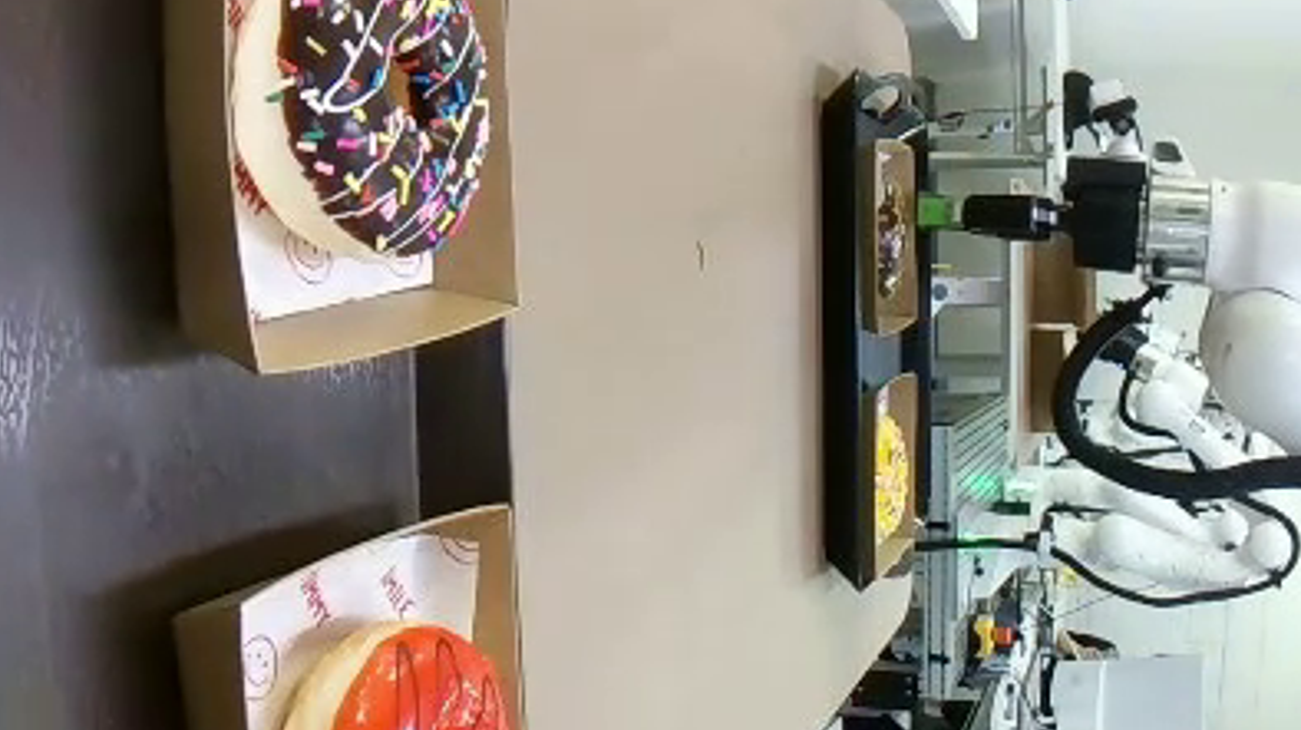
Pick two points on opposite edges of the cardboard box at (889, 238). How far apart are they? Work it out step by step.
True size ≈ 14.8 cm
Opposite edges: (886, 140), (892, 331)
Size in pixels = sqrt((892 - 886)^2 + (331 - 140)^2) = 191 px
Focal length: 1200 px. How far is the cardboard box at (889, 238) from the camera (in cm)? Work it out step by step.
Depth = focal length * true size / size in pixels = 1200 * 14.8 / 191 = 93.0 cm
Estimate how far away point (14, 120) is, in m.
0.224
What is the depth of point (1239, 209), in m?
0.871
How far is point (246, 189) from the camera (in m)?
0.273
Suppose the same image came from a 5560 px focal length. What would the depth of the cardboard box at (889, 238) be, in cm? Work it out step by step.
Depth = focal length * true size / size in pixels = 5560 * 14.8 / 191 = 430.8 cm
